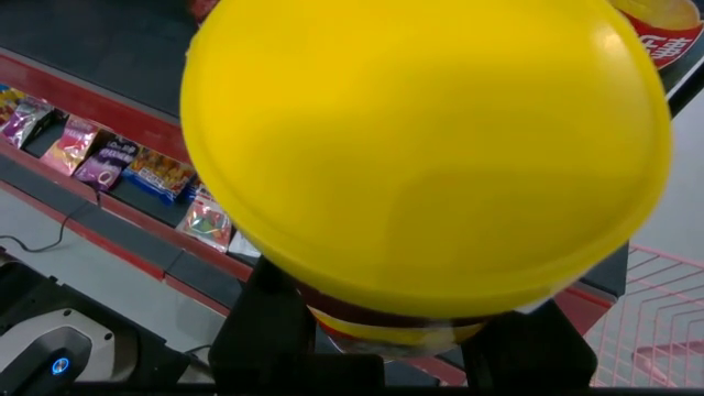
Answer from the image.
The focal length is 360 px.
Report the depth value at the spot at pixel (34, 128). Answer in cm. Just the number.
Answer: 93
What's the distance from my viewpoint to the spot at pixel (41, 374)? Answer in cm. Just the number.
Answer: 37
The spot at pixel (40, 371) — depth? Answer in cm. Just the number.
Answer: 37
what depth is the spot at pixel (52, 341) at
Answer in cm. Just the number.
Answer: 38
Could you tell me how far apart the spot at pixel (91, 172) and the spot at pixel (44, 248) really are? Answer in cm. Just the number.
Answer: 69
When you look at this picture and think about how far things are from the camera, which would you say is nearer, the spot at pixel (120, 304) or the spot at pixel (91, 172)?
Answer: spot at pixel (91, 172)
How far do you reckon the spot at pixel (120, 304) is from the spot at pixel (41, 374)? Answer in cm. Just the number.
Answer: 94
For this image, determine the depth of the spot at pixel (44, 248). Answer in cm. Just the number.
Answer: 128
